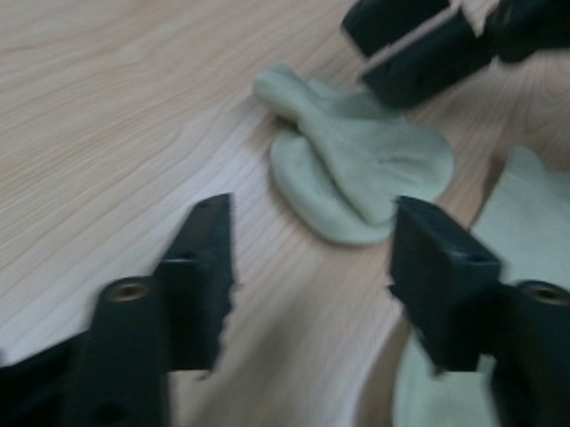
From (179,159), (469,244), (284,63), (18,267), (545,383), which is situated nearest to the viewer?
(545,383)

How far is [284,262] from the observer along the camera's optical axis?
0.501 ft

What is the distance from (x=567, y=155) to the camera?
21.5 cm

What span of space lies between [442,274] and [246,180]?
10.9 cm

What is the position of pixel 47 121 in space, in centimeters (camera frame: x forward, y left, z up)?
(16.8, 10.5, 4.1)

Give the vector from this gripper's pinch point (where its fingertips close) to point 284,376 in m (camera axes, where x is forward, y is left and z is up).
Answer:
(0.017, 0.008, -0.048)

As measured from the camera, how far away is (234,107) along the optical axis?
191mm

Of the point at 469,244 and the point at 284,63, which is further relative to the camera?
the point at 284,63

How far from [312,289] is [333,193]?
1.67 inches

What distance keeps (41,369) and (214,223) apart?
42 mm

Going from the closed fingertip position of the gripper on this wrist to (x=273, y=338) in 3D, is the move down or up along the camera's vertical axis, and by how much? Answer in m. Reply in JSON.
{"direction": "down", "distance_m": 0.037}

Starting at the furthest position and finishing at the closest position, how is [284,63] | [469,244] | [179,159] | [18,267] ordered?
[284,63] > [179,159] > [18,267] > [469,244]

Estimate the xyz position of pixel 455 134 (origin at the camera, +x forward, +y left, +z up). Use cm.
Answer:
(20.9, -9.1, 4.3)

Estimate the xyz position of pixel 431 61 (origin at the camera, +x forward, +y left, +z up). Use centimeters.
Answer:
(14.6, -5.5, 5.7)

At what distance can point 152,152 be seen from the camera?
0.169 meters

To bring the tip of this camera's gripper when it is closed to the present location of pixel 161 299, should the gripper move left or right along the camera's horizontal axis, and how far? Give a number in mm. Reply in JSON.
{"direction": "left", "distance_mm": 30}

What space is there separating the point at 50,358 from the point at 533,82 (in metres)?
0.289

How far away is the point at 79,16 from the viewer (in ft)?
0.680

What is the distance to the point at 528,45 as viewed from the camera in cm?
12.9

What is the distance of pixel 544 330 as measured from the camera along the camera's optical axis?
0.201 ft

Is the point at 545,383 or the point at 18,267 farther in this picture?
the point at 18,267

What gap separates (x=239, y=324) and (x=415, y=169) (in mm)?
104

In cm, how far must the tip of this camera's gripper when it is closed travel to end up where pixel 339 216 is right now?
4.8

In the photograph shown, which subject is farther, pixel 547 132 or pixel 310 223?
pixel 547 132

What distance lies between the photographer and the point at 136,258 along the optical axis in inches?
5.64

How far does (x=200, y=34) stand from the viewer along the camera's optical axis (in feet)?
0.710
